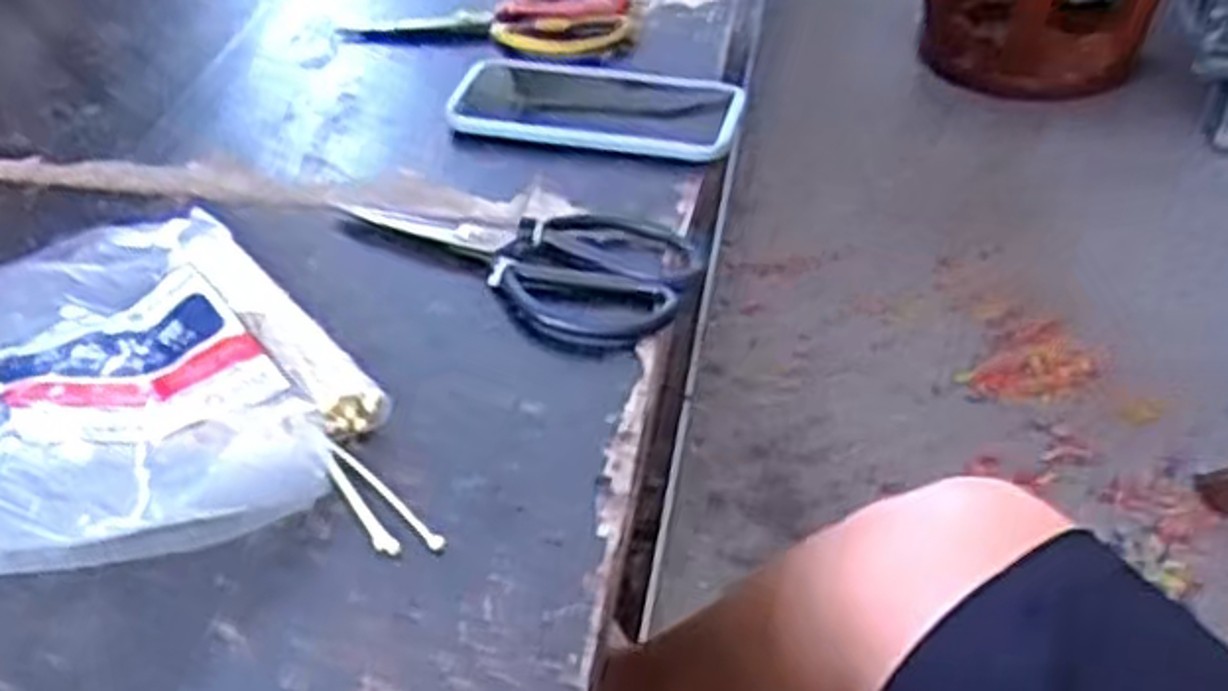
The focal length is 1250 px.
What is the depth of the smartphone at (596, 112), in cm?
74.9
